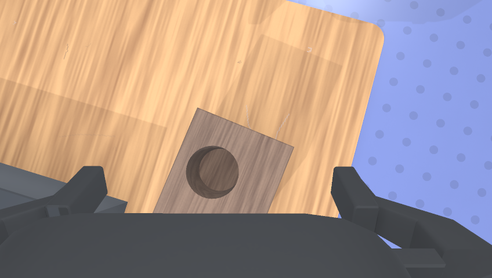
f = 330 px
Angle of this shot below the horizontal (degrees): 86
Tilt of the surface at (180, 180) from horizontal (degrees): 0
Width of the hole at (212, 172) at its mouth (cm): 3
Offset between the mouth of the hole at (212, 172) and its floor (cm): 4
